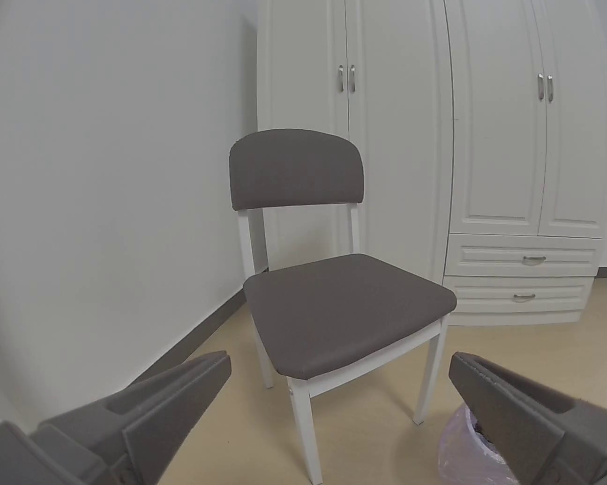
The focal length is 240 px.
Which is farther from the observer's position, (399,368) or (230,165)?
(399,368)

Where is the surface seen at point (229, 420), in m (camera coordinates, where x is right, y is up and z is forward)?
(-0.241, -0.545, 0.644)

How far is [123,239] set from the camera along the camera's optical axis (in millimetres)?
688

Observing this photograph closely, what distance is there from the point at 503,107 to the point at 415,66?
0.371 meters

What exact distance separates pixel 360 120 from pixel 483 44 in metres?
0.587

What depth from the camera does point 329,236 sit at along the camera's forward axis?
1024 mm

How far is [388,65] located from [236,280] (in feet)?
3.987

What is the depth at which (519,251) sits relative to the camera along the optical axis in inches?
29.76

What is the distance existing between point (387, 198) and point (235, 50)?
1116 millimetres

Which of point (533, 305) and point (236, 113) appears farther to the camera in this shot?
point (236, 113)

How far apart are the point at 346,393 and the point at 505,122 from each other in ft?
3.722

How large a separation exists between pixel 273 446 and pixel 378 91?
3.991ft

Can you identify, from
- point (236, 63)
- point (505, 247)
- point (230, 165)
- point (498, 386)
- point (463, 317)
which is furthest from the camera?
point (236, 63)

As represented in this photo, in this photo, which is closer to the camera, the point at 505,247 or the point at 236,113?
the point at 505,247

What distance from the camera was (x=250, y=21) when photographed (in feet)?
3.666

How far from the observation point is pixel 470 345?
814 mm

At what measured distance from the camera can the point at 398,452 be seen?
0.482 meters

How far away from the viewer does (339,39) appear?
77.5cm

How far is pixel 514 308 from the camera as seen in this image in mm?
823

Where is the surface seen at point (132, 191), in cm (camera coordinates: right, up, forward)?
(-56.0, 16.1, 70.6)

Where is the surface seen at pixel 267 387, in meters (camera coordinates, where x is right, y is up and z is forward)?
(-0.133, -0.496, 0.766)

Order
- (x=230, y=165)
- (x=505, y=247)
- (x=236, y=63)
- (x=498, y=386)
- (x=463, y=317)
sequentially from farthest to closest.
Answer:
(x=236, y=63) > (x=463, y=317) > (x=505, y=247) > (x=230, y=165) > (x=498, y=386)

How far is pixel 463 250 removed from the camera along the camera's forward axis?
0.845m
